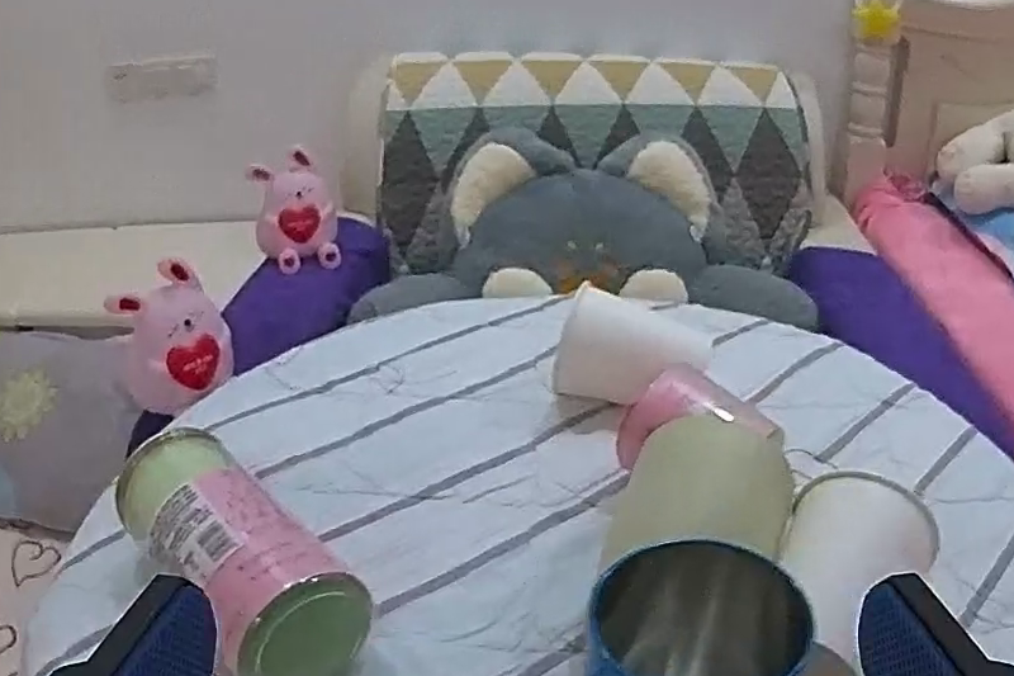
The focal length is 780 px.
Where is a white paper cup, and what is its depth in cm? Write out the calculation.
Location: (615, 349)
Edges: (614, 402), (648, 308)
Size in pixels = sqrt((648 - 614)**2 + (402 - 308)**2) = 100 px
Actual size ~ 5.9 cm
Distance = focal length * actual size / size in pixels = 780 * 5.9 / 100 = 46.0 cm
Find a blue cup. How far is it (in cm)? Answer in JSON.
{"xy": [700, 629], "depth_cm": 22.7}
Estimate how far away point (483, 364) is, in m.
0.53
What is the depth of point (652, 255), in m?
1.03
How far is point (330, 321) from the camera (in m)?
0.94
